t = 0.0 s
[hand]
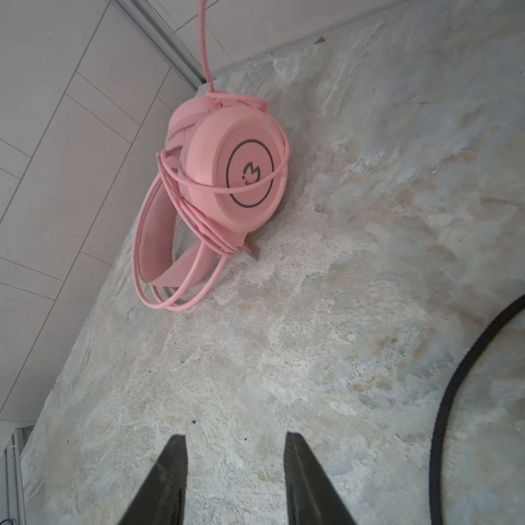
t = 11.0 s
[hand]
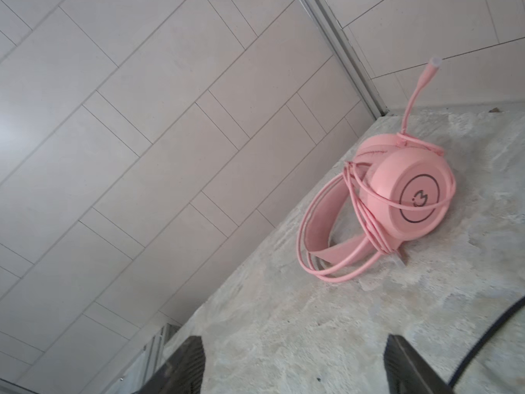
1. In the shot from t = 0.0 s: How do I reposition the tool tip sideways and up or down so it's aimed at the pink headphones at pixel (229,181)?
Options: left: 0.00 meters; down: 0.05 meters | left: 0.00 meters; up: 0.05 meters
left: 0.00 meters; up: 0.05 meters
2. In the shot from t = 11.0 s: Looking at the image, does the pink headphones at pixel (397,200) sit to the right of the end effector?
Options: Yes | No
Yes
